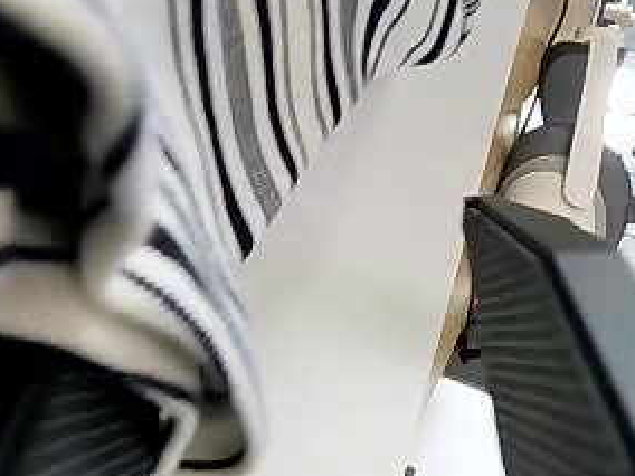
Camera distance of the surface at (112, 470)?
approximately 7.8 centimeters
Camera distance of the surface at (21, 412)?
approximately 6.4 centimeters
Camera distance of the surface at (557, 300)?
approximately 7.1 centimeters
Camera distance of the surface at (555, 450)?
approximately 7.3 centimeters
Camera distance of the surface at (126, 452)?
approximately 7.9 centimeters
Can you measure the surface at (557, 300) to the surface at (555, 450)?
approximately 1.6 centimeters
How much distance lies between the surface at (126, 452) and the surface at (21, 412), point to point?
approximately 1.8 centimeters
